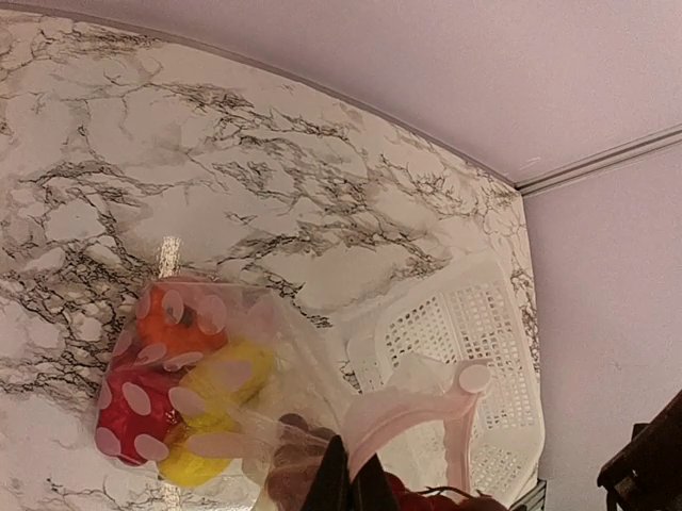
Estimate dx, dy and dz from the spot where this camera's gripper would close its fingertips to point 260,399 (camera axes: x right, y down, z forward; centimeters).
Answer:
(-7.3, 6.0, 18.4)

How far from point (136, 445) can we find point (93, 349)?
0.315 feet

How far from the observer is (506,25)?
367 mm

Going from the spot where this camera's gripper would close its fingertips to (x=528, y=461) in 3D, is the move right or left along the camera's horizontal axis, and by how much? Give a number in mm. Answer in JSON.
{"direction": "right", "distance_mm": 275}

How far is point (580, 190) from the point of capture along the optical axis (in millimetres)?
712

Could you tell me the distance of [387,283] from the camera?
1.542 ft

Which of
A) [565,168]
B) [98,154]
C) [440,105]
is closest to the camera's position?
[98,154]

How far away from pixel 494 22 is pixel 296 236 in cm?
37.5

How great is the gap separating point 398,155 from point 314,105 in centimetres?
15.4

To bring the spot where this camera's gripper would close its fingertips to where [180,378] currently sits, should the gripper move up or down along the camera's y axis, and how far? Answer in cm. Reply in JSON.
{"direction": "down", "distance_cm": 3.5}

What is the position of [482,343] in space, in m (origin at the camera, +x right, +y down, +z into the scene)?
(0.214, 0.128, 0.537)

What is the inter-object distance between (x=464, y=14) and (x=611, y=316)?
0.654 metres

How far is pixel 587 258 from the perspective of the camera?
685 mm

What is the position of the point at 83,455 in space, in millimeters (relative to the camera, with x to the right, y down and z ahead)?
(-229, 167, 223)

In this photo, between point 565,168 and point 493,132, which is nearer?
point 493,132

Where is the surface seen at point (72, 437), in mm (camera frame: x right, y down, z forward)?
(-236, 150, 222)

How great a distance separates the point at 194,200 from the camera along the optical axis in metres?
0.338

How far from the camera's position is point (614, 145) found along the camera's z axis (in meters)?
0.614

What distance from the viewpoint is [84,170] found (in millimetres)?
272

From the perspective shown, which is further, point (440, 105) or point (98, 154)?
point (440, 105)

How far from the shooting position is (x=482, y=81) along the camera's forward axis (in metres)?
0.480

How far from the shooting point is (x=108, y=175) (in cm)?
28.6

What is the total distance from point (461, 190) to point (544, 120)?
0.211m

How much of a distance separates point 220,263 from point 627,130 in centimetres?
78.5

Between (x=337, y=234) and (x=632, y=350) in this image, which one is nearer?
(x=337, y=234)

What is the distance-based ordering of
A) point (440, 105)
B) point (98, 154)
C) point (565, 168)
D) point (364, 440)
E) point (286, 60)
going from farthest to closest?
1. point (565, 168)
2. point (440, 105)
3. point (286, 60)
4. point (98, 154)
5. point (364, 440)

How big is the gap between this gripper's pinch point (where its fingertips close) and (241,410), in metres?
0.206
